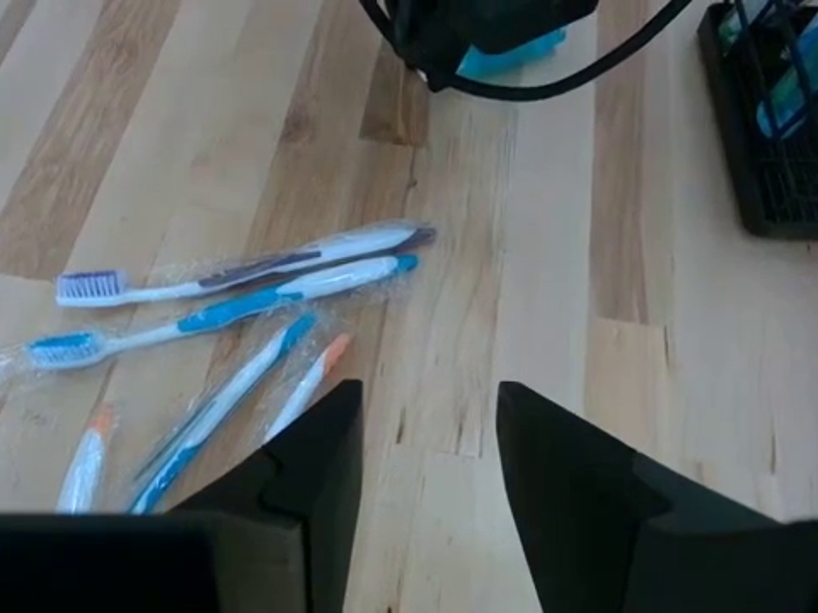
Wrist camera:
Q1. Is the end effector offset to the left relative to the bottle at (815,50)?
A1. Yes.

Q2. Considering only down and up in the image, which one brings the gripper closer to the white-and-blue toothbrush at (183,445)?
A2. down

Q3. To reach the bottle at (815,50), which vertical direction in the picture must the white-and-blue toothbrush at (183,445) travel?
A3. up

